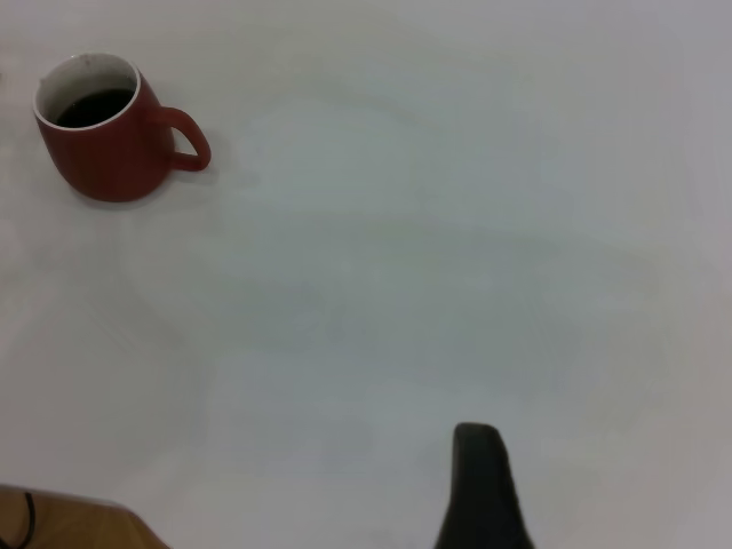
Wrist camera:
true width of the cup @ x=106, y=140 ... 10 cm
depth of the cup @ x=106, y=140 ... 53 cm
